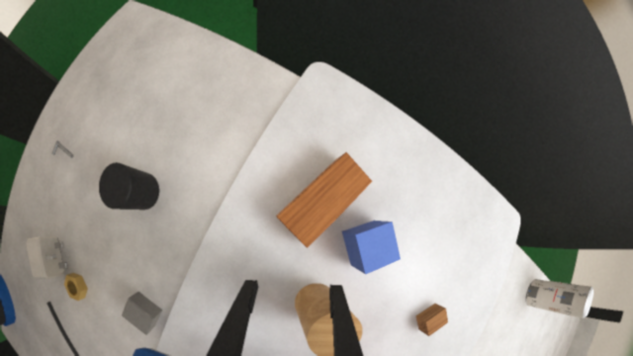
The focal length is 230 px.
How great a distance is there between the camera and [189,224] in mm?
176

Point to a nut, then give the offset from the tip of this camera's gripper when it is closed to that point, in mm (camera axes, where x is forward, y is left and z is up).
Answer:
[79, 284], offset (-3, 226, -41)

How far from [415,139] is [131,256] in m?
0.31

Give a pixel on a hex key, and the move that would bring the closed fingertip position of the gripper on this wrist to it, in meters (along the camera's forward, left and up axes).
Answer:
(62,147), offset (0.013, 0.268, 0.100)

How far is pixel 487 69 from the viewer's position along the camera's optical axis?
36.7cm

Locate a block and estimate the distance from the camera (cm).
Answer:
[324, 199], 17.5 cm

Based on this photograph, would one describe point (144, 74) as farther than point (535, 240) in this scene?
No

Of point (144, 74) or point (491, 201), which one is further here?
point (491, 201)

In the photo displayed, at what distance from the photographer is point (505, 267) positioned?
0.809 ft

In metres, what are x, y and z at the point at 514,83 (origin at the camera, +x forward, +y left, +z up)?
(0.342, -0.428, 0.204)

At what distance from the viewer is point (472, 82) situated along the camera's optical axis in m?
0.42

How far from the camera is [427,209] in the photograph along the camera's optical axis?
0.22 metres

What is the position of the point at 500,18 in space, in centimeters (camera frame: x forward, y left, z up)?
(25.0, -33.0, 28.5)

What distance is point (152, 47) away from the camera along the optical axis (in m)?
0.19

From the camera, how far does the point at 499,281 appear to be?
0.24 m

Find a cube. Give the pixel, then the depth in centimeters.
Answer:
(371, 245), 17.1 centimeters

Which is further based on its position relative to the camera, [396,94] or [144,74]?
[396,94]

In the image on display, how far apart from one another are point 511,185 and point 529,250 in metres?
1.75

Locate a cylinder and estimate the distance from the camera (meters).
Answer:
[318, 318], 0.126 meters

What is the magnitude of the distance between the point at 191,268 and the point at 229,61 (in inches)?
7.82

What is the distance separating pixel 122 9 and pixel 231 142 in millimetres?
283

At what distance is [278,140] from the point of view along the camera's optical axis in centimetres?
20.0
